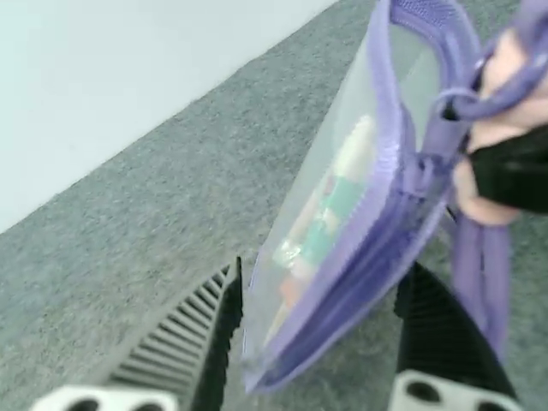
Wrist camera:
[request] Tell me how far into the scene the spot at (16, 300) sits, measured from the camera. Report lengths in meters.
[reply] Around 0.37 m
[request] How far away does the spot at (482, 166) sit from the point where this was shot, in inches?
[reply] Around 3 in
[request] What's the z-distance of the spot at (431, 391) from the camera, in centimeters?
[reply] Around 7 cm
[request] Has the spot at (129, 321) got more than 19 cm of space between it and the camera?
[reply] Yes
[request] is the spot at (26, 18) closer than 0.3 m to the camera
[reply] No
